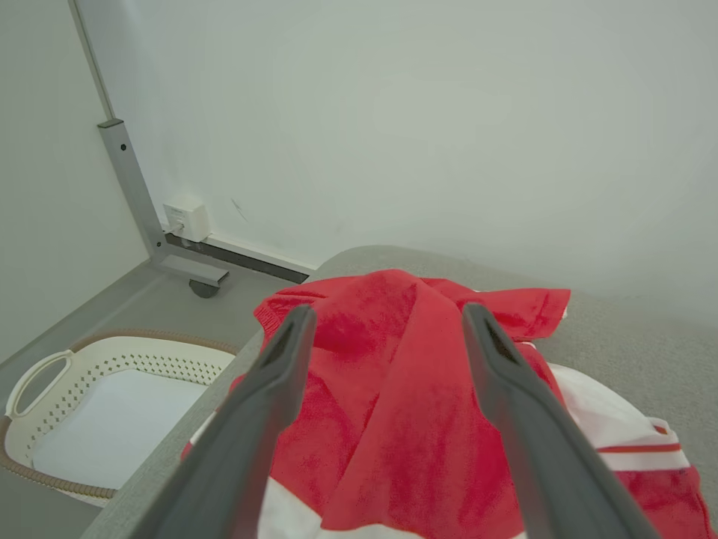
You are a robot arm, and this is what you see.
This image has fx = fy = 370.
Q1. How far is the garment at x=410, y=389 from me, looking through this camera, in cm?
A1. 16.4

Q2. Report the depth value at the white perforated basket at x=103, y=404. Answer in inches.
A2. 23.1

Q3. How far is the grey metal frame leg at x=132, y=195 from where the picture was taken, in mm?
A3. 776

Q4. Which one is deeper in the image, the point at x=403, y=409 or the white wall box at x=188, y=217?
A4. white wall box at x=188, y=217

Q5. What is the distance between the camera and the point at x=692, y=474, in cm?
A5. 15.5

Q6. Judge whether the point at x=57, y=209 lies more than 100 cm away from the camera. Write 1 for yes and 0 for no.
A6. 0

